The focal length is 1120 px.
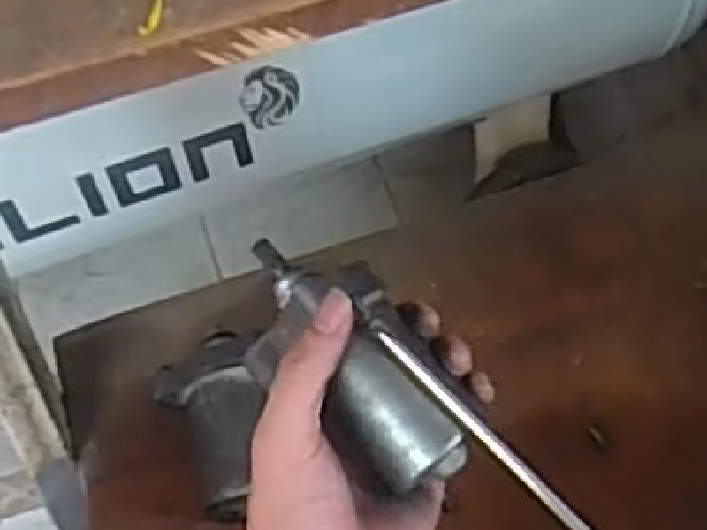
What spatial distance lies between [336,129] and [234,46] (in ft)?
1.84

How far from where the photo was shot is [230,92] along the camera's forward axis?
82.3 centimetres

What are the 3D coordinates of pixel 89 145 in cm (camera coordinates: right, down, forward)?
(-18.9, -8.7, 81.2)

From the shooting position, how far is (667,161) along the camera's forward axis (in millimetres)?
710

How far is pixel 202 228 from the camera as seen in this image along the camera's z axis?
1.15 m

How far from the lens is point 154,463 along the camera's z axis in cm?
62.3

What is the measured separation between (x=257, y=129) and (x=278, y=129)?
17mm

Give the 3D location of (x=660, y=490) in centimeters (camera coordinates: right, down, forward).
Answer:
(17.3, 12.7, 62.9)

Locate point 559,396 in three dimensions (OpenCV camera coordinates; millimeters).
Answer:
(120, 76, 648)

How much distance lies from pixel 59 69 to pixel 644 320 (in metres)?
0.44

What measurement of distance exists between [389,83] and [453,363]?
45.4 centimetres

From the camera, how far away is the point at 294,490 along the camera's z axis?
0.42 m

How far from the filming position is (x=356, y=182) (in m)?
1.19

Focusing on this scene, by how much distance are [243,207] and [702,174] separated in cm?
55.2

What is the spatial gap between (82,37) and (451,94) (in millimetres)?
629

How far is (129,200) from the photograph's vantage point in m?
0.86

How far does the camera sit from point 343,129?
877 millimetres

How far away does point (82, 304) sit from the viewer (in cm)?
113.6
